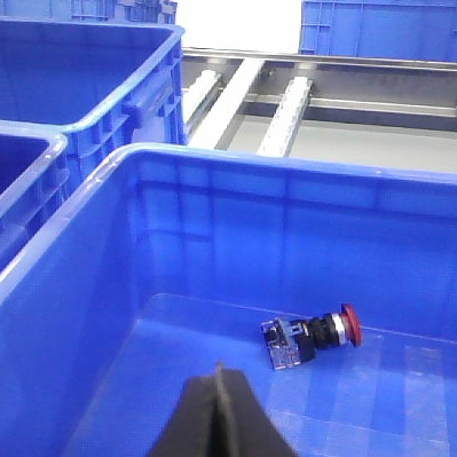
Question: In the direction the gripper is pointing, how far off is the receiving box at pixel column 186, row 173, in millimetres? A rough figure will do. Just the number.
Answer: 369

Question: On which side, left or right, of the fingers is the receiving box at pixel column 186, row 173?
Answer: left

